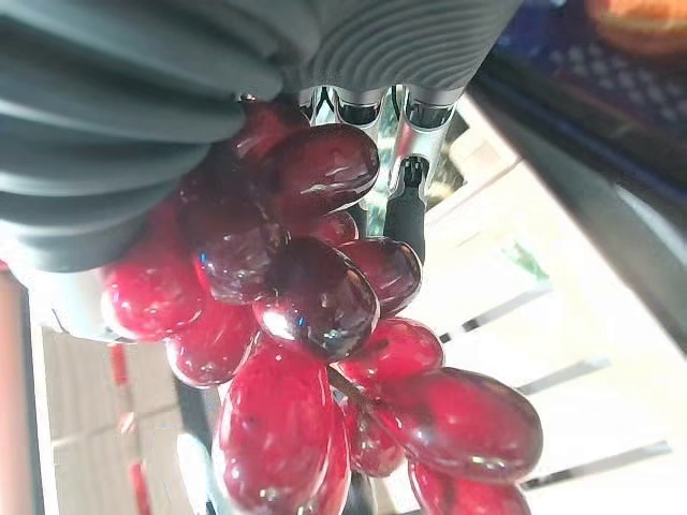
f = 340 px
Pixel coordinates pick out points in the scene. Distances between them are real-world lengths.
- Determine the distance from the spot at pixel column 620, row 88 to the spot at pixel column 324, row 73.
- That's roughly 0.365 m.
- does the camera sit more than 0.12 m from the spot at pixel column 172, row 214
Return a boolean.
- False
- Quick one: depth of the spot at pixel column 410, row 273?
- 0.086 m or so.
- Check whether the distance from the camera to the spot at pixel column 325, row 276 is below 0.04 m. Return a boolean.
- False
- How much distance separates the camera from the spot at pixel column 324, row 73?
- I'd say 0.060 m.
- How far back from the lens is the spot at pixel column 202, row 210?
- About 0.069 m.
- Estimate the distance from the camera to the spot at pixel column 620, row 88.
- That's 0.291 m.
